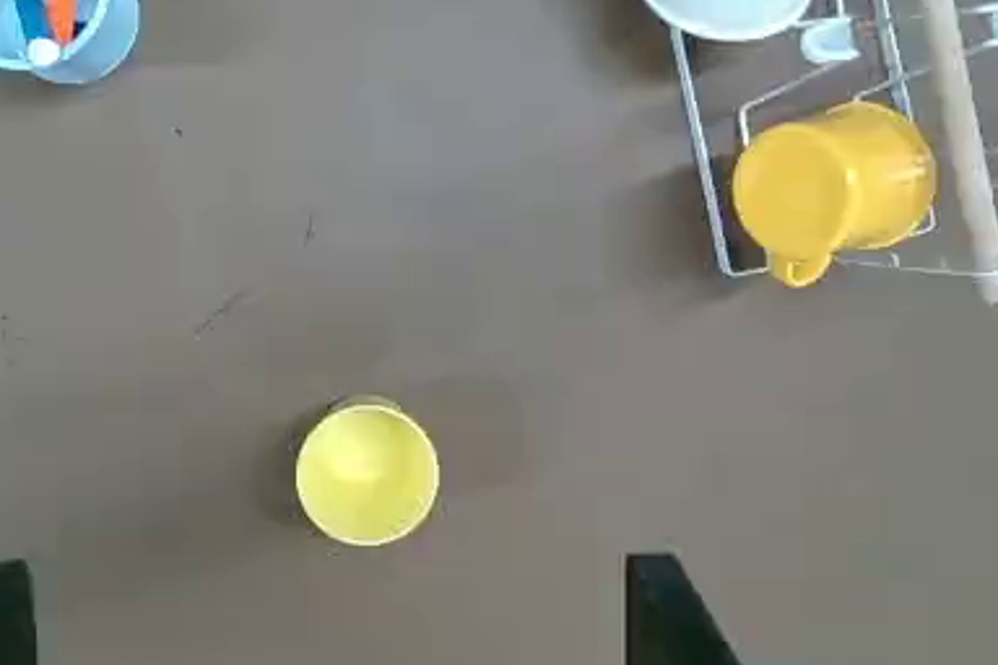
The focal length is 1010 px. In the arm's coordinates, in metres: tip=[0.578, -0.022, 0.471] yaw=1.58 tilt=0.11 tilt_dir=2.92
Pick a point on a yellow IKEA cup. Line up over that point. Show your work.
Yellow IKEA cup: pixel (838, 180)
Spot straight below the gripper: (363, 293)
Offset right in the picture ≈ 0.219 m
Offset up in the picture ≈ 0.064 m
Picture right, in the arm's axes = (cos(yaw), sin(yaw)) = (cos(1.58), sin(1.58)) = (-0.009, 1.000)
Picture up, in the arm's axes = (-sin(yaw), cos(yaw)) = (-1.000, -0.009)
Move = offset right × picture right + offset up × picture up = 0.219 × (-0.009, 1.000) + 0.064 × (-1.000, -0.009) = (-0.066, 0.218) m
New position = tip + move = (0.578, -0.022) + (-0.066, 0.218) = (0.512, 0.196) m
Distance to move = √((-0.066)² + 0.218²) = 0.228 m
Lined up before the move (within 0.02 m)? 0.228 ≥ 0.02, so no
